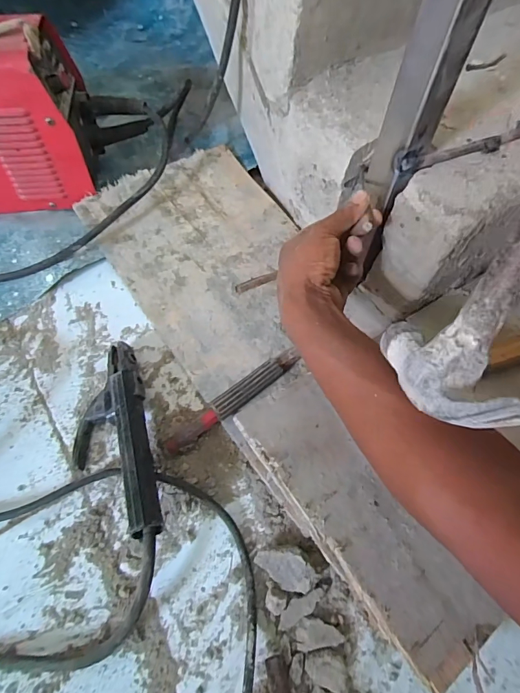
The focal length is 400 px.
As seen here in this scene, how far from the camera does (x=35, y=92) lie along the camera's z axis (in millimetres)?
416

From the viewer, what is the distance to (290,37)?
399 millimetres

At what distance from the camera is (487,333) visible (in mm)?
208

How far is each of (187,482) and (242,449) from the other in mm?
60

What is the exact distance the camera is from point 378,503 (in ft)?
1.088

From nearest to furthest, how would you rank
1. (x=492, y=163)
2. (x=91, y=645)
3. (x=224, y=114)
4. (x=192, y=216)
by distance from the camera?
(x=91, y=645), (x=492, y=163), (x=192, y=216), (x=224, y=114)

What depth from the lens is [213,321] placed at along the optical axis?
0.463 meters

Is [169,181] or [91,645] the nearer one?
[91,645]

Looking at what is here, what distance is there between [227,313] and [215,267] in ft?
0.227

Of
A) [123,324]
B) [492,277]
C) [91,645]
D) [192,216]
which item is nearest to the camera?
[492,277]

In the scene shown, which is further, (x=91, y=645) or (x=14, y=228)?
(x=14, y=228)

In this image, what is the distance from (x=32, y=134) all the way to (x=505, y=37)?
0.584m

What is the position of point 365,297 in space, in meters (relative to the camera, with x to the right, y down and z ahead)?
(0.127, -0.060, 0.491)

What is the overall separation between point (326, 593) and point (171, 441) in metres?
0.184

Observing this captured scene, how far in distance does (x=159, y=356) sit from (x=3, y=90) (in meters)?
0.319

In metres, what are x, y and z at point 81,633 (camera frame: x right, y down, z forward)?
(-0.143, 0.230, 0.319)

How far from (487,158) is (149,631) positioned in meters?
0.508

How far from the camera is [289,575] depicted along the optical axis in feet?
1.096

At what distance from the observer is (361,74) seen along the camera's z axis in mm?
455

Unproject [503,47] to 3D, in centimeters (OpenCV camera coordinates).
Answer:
(29.6, -36.4, 50.0)

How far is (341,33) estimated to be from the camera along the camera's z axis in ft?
1.394

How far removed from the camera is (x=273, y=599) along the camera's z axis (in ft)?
1.065

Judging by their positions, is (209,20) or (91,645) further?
(209,20)
